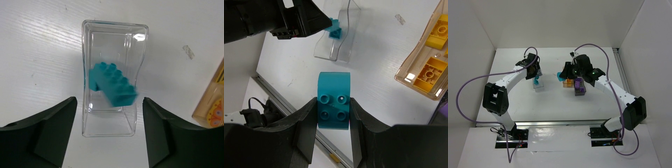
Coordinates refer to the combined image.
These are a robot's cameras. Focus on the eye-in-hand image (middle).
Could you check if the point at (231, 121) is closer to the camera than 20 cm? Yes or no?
no
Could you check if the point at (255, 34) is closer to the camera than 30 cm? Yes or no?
yes
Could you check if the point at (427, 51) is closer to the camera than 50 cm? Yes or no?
yes
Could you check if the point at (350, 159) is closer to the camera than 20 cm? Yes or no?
no
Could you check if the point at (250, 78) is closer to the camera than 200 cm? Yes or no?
yes
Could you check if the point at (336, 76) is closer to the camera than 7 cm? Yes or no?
no
